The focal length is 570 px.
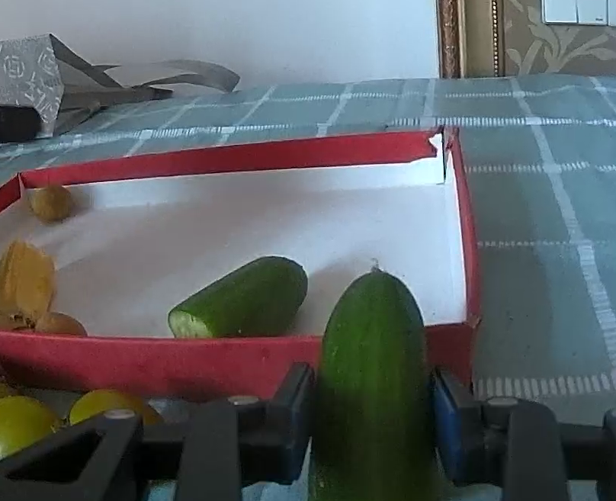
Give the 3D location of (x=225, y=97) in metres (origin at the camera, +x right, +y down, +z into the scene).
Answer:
(-0.099, -0.177, 0.642)

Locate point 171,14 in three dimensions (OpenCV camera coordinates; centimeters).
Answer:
(-21.7, -35.7, 80.3)

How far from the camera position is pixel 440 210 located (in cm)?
31.3

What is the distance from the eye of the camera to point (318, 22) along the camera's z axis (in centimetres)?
76.9

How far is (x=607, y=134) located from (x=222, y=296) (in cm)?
35.2

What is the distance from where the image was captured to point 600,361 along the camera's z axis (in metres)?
0.196

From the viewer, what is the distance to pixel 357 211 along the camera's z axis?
1.067ft

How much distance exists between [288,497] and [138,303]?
14.4cm

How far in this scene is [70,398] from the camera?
8.58 inches

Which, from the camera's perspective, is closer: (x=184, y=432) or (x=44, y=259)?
(x=184, y=432)

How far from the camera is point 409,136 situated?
0.338m

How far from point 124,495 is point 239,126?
1.567 ft

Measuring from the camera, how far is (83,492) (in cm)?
6.6

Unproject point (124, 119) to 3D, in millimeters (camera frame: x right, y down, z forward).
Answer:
(-215, -149, 624)

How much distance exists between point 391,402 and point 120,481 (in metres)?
0.064

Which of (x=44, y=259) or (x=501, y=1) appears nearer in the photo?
(x=44, y=259)

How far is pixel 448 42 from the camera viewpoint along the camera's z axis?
0.656 meters

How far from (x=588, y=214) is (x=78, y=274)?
0.297m

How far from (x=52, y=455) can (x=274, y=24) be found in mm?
792

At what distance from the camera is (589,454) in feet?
0.264

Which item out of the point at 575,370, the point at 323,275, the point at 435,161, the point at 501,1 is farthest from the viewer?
the point at 501,1

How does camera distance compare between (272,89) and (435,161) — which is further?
(272,89)

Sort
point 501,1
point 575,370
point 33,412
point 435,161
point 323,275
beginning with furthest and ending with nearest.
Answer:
point 501,1
point 435,161
point 323,275
point 575,370
point 33,412
